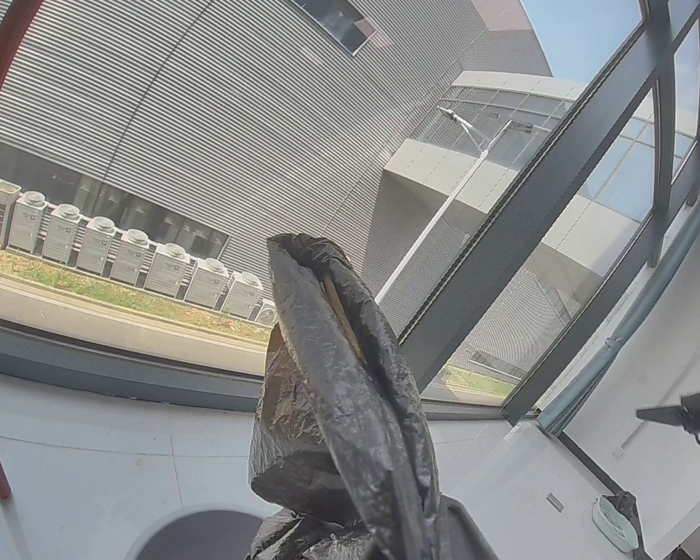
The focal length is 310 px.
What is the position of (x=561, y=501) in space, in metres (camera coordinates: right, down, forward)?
(1.113, 1.186, 1.116)

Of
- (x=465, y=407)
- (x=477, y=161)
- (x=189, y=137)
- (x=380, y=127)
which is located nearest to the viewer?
(x=189, y=137)

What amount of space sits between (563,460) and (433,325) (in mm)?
2107

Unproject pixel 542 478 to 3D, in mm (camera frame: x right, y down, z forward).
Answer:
(1078, 1125, 1287)

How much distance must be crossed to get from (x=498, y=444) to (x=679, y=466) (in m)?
1.824

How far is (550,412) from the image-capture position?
2.187m

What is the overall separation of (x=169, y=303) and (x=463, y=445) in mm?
1289

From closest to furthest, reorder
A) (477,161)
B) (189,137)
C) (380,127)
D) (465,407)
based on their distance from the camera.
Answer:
1. (189,137)
2. (380,127)
3. (477,161)
4. (465,407)

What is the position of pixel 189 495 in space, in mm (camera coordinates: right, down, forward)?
(-319, 372, 459)

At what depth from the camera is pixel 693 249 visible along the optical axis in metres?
1.813

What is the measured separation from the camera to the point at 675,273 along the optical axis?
1812 millimetres

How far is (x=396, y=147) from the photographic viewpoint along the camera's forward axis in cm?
71.5

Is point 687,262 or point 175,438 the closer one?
point 175,438

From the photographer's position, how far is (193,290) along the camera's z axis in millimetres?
660

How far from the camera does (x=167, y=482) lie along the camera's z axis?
1.507 ft

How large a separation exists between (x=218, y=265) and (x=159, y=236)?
136 millimetres

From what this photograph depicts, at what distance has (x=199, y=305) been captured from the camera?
68.0cm

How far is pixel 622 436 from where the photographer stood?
182.3cm

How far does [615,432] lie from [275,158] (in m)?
3.247

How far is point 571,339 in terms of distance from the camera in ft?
5.792

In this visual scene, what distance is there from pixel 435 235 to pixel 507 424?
1.734 m

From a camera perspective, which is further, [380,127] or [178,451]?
[380,127]
